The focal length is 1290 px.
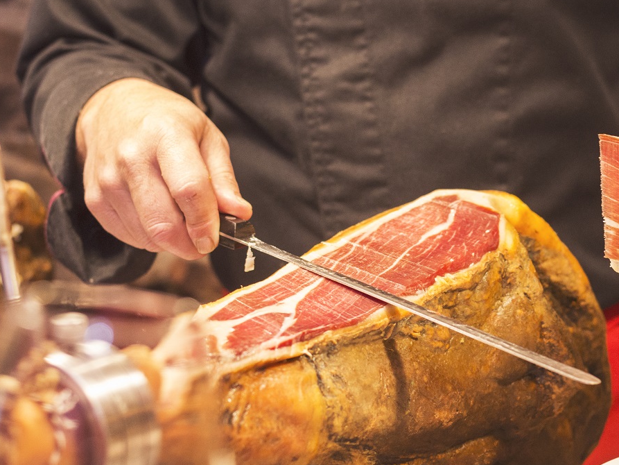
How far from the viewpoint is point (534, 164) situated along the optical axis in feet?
5.34

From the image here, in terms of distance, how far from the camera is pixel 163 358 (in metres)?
0.58

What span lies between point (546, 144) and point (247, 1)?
43 cm

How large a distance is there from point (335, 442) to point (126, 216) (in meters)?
0.39

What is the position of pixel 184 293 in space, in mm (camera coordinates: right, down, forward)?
(-264, 130, 2773)

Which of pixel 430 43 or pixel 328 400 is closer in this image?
pixel 328 400

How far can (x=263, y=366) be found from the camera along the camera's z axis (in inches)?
45.0

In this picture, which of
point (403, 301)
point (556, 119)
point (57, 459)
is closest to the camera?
point (57, 459)

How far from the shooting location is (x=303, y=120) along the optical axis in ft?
5.52

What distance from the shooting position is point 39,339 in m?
0.57

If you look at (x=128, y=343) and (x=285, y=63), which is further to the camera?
(x=285, y=63)

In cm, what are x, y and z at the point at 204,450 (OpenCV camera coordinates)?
(-5, 10, 57)

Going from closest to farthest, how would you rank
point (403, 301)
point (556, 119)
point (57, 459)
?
point (57, 459), point (403, 301), point (556, 119)

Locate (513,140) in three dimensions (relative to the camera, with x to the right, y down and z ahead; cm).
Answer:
(26, -12, 162)

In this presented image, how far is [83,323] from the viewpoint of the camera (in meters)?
0.58

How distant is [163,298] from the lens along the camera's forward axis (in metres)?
0.64

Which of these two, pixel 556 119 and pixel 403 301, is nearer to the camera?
pixel 403 301

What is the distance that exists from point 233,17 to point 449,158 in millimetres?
347

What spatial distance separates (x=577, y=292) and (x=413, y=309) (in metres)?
0.25

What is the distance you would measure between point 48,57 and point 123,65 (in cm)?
17

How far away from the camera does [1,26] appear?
2.99 metres

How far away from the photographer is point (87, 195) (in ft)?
4.80

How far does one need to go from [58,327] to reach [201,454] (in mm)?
84
